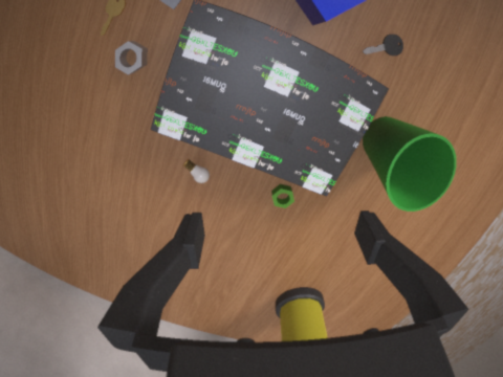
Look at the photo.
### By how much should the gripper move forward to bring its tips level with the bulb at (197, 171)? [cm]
about 17.0 centimetres

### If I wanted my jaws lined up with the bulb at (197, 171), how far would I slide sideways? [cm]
7.8 centimetres left

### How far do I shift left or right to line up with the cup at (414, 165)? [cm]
17.4 centimetres right

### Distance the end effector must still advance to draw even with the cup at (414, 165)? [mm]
about 141 millimetres

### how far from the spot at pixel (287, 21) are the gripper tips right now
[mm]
about 218 millimetres

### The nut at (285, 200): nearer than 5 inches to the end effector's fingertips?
no

